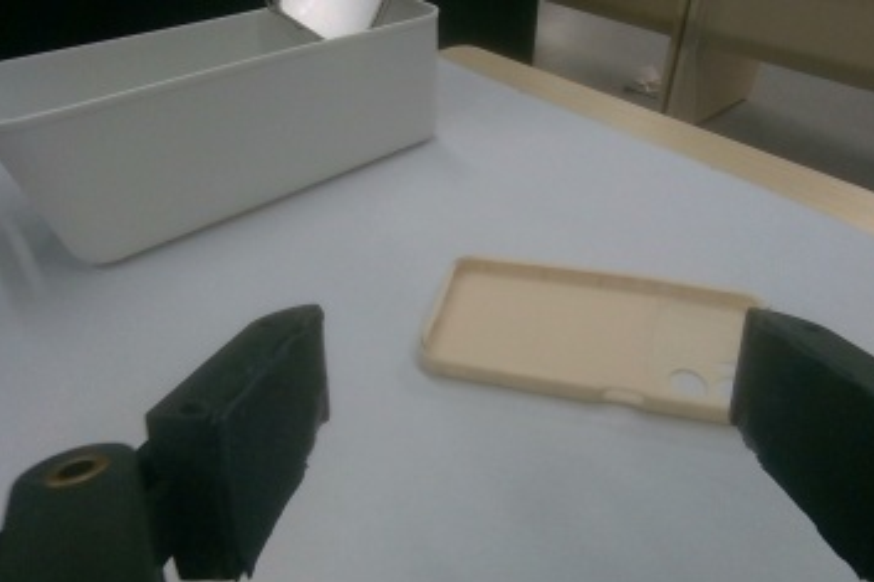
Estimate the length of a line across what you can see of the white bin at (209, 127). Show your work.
Real size ≈ 25.5 cm
Edge pixels: (8, 172), (433, 77)
Size in pixels = √((433 − 8)² + (172 − 77)²) = 435 px
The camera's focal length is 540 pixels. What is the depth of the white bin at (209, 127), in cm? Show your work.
Depth = focal length × real size ÷ size in pixels = 540 × 25.5 ÷ 435 = 31.7 cm
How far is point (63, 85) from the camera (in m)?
0.335
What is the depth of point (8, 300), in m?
0.295
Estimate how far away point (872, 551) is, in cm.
6.8
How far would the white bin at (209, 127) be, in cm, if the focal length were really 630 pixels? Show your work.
Depth = focal length × real size ÷ size in pixels = 630 × 25.5 ÷ 435 = 36.9 cm
